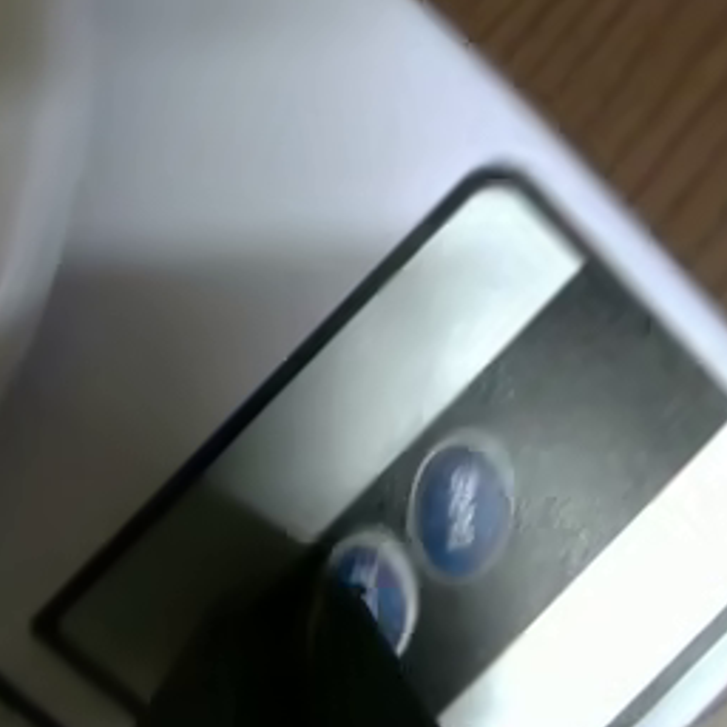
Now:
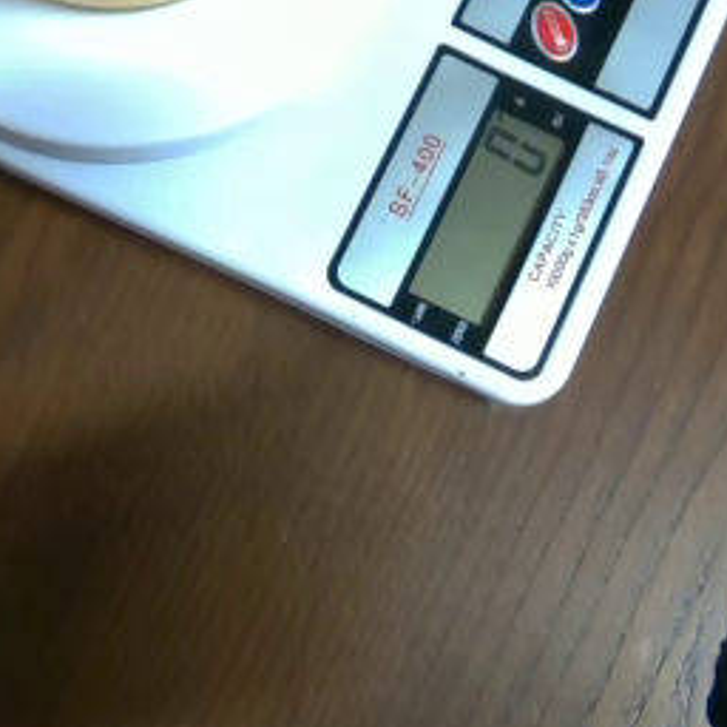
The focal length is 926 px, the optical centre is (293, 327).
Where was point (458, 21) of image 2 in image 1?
[49, 625]
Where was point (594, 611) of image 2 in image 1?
out of view
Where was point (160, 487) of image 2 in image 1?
out of view
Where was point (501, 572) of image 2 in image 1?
out of view
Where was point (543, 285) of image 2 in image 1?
out of view
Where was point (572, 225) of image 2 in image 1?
out of view
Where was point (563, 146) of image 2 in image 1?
out of view
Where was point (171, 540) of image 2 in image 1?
out of view
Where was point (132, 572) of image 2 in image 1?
out of view
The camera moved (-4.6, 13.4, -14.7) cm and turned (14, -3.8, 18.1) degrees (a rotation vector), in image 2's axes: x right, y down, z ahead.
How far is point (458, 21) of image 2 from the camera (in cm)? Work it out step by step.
Match in image 1: (49, 625)
Lens distortion: small
Without the rotation = (49, 625) rotated by (-14, 3.8, -18.1) degrees = (240, 955)
Shift in y = 955 - 21 = 934 px
Pixels from centre = 955 - 327 = 628 px
Depth = (focal length · move down - pixels from centre · move ahead) / shift = (926 · 13.4 - 628 · (-14.7)) / 934 = (12408.4 - (-9231.6)) / 934 = 21640 / 934 = 23.2 cm
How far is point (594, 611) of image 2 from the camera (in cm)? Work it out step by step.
Match in image 1: out of view, so can't triangulate
Depth by eye ≈ 21.7 cm
